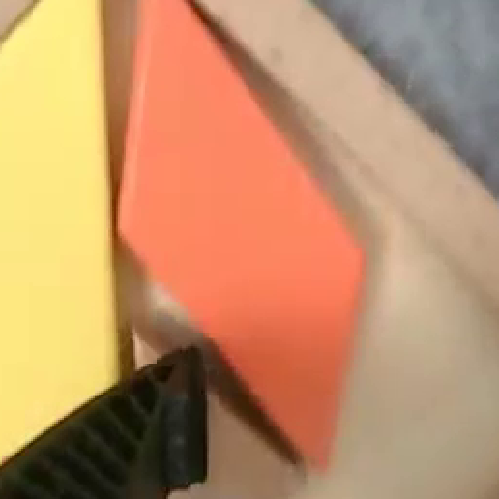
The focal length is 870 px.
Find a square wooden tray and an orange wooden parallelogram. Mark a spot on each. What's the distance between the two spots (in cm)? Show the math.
Square wooden tray: at (482, 240), depth ≈ 12.3 cm
Orange wooden parallelogram: at (240, 221), depth ≈ 12.0 cm
Offset in the image plane ≈ 3.4 cm
Depth offset = 12.3 - 12.0 = 0.3 cm
Distance = √(offset in the image plane² + depth offset²) = √(3.4² + 0.3²) = 3.4 cm
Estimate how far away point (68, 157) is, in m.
0.11
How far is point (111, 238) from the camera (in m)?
0.12
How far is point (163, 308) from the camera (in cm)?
12.7
